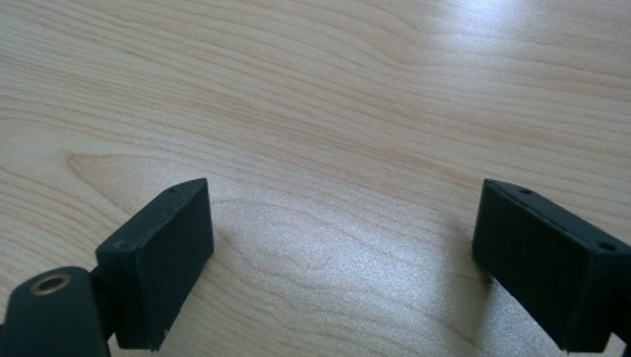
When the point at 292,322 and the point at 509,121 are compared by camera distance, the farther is the point at 509,121.
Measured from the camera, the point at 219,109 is 0.13 m away.
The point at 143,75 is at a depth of 0.14 m.
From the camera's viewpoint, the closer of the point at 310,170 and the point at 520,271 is the point at 520,271.
